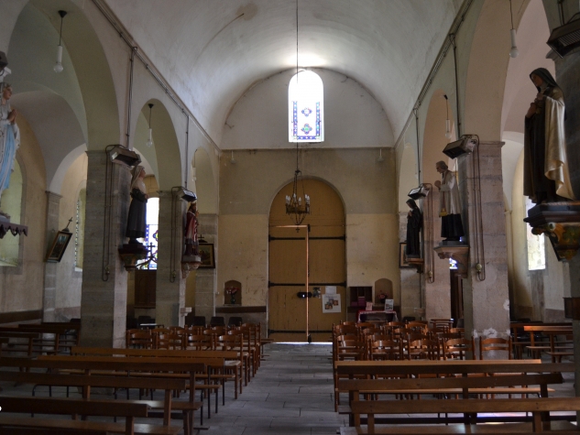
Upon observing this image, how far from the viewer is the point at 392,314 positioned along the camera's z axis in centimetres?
1540

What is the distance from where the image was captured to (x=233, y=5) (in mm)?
12517

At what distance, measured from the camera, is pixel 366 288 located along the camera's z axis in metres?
17.4

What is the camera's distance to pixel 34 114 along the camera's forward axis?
13.5m

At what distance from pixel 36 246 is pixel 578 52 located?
513 inches

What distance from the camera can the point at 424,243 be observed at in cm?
1278

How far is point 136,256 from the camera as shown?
9095mm

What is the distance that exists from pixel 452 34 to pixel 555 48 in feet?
16.1

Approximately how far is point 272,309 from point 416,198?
7008mm

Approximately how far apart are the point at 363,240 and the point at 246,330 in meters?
8.21

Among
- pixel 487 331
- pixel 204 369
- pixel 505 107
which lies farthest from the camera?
pixel 505 107

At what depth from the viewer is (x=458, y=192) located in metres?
9.17

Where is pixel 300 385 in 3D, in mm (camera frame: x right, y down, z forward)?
(176, 2685, 8948)

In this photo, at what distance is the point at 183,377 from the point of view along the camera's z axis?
6602mm

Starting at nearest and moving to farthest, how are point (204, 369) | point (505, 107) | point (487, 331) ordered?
point (204, 369) < point (487, 331) < point (505, 107)

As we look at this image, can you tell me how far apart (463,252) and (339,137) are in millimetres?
9827

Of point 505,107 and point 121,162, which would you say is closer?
point 121,162

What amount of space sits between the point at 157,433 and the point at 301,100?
1522 centimetres

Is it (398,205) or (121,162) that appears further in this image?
(398,205)

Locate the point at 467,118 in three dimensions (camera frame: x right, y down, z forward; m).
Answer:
(2.84, -1.58, 8.96)

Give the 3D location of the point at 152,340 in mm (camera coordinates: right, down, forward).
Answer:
(-2022, 1806, 8194)

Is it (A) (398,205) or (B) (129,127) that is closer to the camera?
(B) (129,127)

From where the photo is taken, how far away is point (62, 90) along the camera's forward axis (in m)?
11.1
